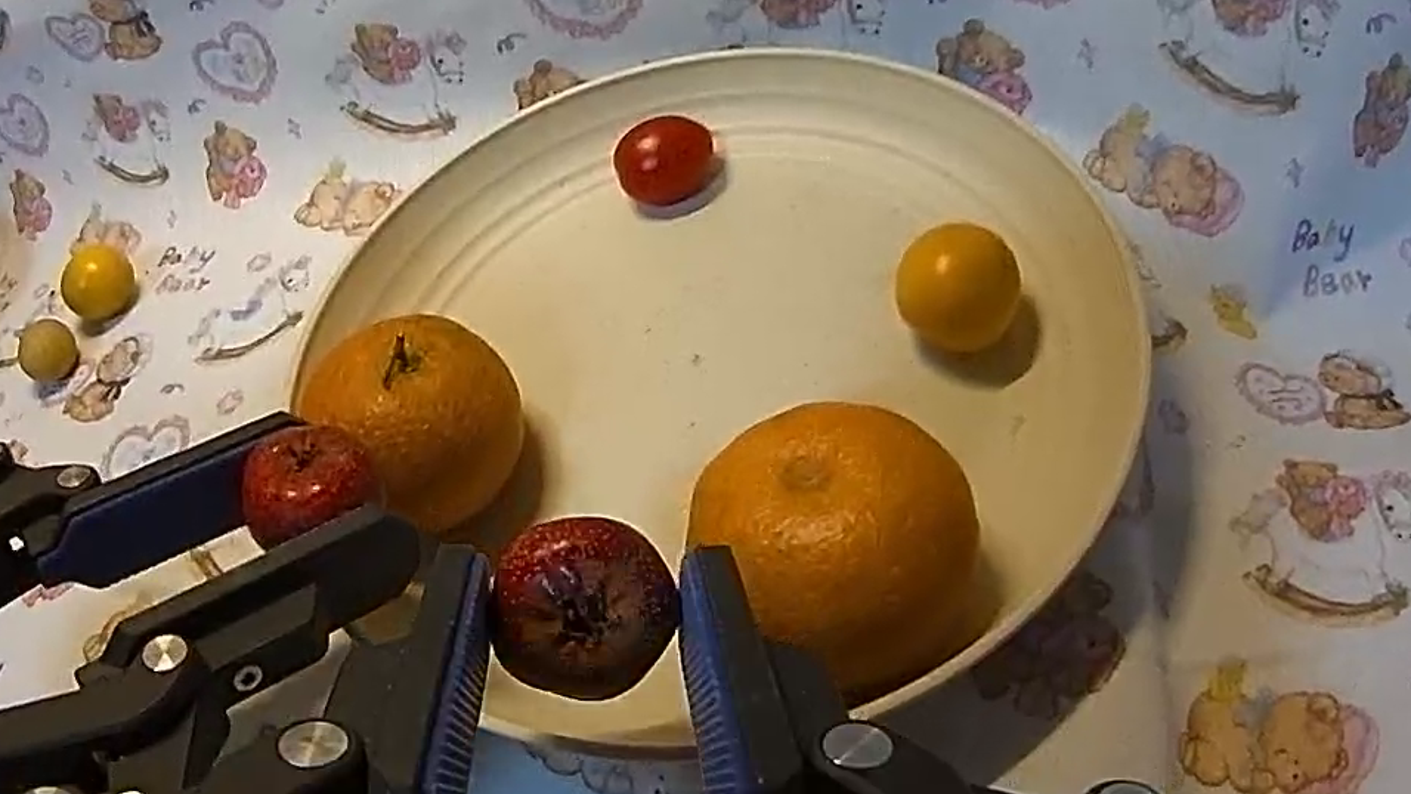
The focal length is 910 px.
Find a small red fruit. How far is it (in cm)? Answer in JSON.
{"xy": [584, 605], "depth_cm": 11.5}
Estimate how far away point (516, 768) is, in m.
0.162
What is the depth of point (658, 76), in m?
0.255
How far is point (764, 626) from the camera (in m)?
0.131
